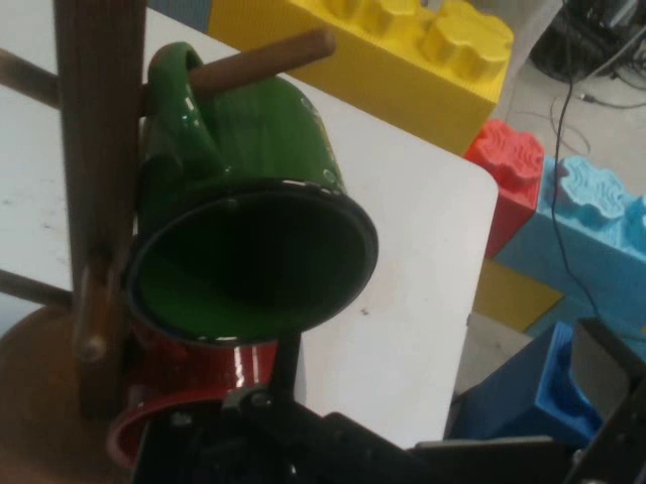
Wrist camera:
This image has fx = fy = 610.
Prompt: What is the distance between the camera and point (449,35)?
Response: Around 0.846 metres

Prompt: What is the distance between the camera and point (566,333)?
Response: Around 0.832 metres

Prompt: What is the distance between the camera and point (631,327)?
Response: Around 1.074 metres

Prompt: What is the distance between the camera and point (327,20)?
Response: Around 0.849 metres

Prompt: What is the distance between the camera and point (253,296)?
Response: Around 0.251 metres

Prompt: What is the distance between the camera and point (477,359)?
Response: Around 1.139 metres

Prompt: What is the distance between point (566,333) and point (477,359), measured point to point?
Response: Around 0.324 metres

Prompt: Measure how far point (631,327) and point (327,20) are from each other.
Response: Around 0.735 metres

